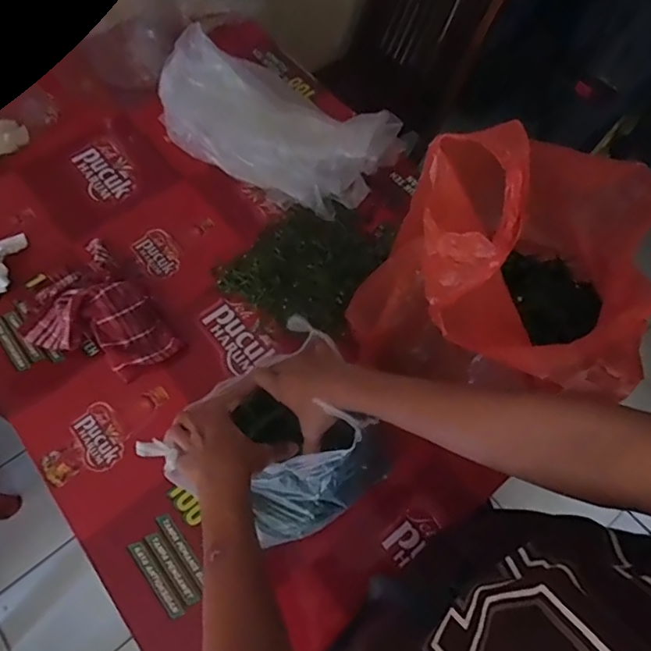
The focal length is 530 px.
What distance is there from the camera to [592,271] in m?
0.725

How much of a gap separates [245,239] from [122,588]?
57.8cm

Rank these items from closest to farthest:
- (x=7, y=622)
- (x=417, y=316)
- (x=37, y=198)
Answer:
(x=417, y=316) → (x=37, y=198) → (x=7, y=622)

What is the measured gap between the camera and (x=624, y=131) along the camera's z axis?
1642 mm

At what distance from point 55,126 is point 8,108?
84mm

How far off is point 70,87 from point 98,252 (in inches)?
16.55

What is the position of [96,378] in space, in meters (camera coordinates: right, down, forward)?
(-0.352, 0.082, 0.810)

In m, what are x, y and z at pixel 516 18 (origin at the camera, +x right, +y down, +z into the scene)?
(0.556, -0.895, 1.535)

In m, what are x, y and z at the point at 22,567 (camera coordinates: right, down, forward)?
(-0.809, 0.647, 1.406)

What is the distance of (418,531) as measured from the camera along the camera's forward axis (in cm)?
72.1

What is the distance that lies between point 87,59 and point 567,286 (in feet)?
3.280

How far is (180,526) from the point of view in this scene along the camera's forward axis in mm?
721

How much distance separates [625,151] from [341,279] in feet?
4.425

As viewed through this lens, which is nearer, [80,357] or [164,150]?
[80,357]

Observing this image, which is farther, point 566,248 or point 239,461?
point 566,248

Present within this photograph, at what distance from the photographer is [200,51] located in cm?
96.7

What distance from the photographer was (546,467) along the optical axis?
1.353 feet

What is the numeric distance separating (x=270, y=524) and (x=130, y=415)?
0.294 meters

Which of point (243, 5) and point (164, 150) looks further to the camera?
point (243, 5)

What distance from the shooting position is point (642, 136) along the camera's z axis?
5.335ft

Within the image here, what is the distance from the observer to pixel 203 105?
37.80 inches

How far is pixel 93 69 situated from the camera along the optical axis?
1.069 m

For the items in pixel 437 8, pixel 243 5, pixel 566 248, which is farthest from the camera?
pixel 437 8
